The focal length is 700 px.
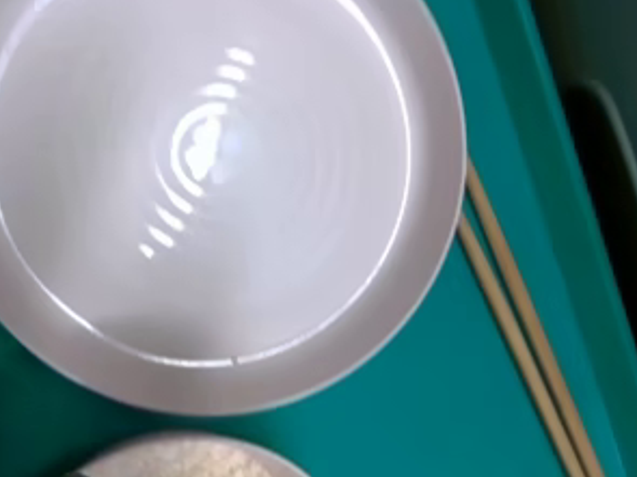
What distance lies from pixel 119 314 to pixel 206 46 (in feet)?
0.333

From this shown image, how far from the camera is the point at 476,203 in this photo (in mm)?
292

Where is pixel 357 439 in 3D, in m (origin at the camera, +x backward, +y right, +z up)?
(-0.282, 0.016, -0.082)

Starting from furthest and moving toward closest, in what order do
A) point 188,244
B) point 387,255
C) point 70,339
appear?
1. point 387,255
2. point 188,244
3. point 70,339

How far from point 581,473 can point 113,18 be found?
0.273 m

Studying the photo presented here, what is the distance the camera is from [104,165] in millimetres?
247

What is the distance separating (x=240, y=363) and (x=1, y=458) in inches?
3.54

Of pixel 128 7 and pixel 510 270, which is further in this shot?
pixel 510 270

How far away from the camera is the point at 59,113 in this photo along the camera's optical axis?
0.241 meters

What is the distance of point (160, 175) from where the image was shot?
0.253m

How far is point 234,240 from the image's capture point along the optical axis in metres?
0.262

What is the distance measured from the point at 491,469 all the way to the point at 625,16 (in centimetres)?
19.1

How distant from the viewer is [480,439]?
30.1cm

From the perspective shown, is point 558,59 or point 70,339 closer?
point 70,339

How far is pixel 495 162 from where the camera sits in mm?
297

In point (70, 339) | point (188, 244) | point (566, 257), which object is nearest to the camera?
point (70, 339)

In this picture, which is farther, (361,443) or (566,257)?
(566,257)

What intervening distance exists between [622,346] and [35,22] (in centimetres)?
27.0

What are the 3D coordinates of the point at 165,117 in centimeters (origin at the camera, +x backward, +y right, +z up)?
(-25.3, -5.5, 4.3)

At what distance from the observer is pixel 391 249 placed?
27.9 cm

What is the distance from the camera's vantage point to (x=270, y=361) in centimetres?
26.4

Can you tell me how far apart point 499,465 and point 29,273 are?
0.210 meters

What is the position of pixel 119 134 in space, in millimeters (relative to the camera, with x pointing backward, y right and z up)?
(-248, -70, 36)
